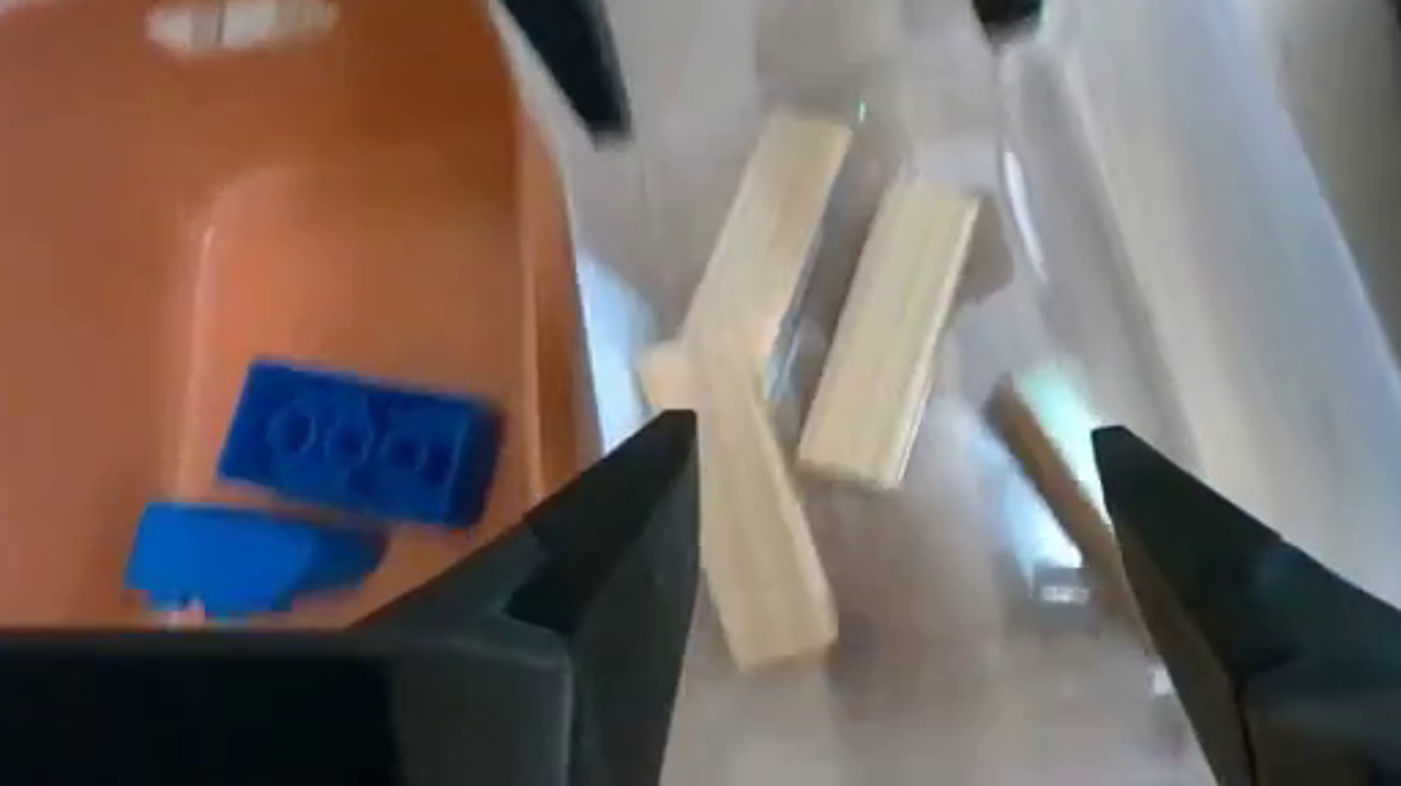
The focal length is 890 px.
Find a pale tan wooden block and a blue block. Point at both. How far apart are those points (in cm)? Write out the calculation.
Pale tan wooden block: at (856, 440), depth ≈ 20.7 cm
Blue block: at (378, 448), depth ≈ 22.1 cm
Offset in the image plane ≈ 11.8 cm
Depth offset = 22.1 - 20.7 = 1.4 cm
Straight-line distance = √(offset in the image plane² + depth offset²) = √(11.8² + 1.4²) = 11.9 cm
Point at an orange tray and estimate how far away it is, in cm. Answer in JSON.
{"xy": [170, 211], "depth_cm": 26.5}
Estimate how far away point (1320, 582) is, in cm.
6.6
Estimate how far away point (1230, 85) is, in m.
0.24
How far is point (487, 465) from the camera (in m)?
0.23
